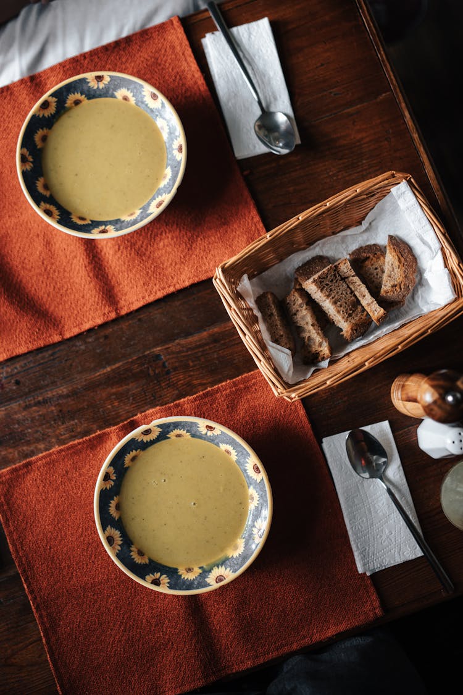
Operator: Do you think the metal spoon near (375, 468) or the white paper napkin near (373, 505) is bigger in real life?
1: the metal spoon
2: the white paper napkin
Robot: 1
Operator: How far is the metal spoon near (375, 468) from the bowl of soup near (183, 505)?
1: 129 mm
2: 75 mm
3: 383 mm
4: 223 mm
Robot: 4
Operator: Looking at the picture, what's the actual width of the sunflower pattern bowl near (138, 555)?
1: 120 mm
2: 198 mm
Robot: 2
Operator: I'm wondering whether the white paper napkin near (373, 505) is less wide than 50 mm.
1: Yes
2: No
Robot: 2
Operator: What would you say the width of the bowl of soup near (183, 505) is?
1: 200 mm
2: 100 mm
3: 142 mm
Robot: 1
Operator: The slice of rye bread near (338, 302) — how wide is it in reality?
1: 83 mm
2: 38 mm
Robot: 2
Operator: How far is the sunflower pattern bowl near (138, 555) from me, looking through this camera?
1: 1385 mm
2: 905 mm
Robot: 2
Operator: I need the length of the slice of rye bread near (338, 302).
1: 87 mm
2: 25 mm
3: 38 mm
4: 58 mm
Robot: 1
